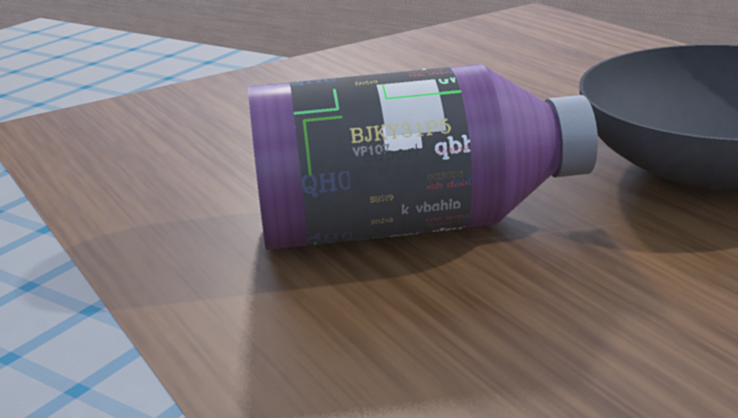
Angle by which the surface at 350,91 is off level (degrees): 16
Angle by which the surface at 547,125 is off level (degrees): 59
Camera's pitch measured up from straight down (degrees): 64
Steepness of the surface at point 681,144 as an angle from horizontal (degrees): 84
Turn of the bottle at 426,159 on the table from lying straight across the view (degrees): 7
